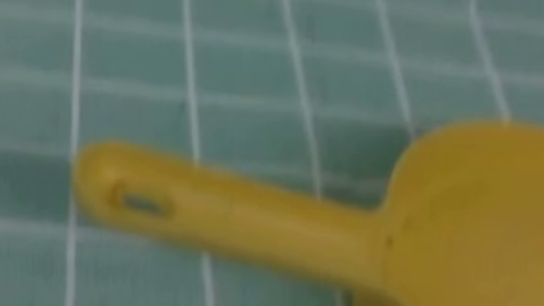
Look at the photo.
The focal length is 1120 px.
<question>In a Ken Burns effect going from the yellow handle to the dustpan, does the view drift left or right?</question>
<answer>Right</answer>
<question>Suppose the yellow handle and the dustpan trade spots. Would the yellow handle then be the one farther right in the image?</question>
<answer>Yes</answer>
<question>Sorting the yellow handle and the dustpan by pixel row counted from the top, smallest first, which ends up first in the list: the dustpan or the yellow handle?</question>
<answer>The yellow handle</answer>
